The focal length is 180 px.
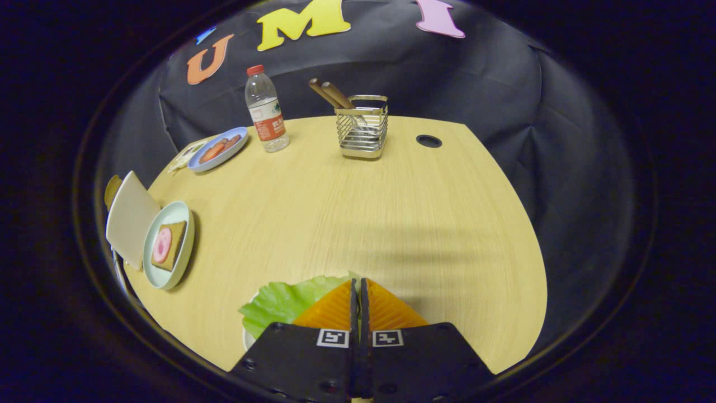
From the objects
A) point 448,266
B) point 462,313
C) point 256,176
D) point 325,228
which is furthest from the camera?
point 256,176

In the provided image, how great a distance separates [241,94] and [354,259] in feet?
2.618

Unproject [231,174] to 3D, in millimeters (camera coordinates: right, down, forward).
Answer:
(-283, -74, 304)

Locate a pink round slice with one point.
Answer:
(162, 244)

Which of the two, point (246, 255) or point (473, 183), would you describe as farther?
point (473, 183)

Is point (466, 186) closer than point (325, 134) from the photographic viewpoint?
Yes

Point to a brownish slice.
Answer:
[111,189]

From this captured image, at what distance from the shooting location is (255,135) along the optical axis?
0.427 metres

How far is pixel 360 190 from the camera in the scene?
0.829 feet

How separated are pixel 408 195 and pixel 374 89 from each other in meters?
0.489

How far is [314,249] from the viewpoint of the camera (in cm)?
18.8

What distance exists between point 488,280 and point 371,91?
0.642 m

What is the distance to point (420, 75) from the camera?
0.412m

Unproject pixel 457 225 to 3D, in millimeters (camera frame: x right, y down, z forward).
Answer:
(118, 29, 204)

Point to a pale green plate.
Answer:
(182, 212)

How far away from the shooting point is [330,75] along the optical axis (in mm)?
438

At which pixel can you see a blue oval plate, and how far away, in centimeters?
[217,149], 34.2 centimeters

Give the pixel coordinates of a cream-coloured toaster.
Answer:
[130, 215]

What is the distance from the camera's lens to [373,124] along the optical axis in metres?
0.285

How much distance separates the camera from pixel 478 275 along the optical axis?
15.3 centimetres

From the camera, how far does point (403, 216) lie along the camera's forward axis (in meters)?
0.217

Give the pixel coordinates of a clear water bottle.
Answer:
[266, 109]

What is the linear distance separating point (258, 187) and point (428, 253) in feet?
0.920
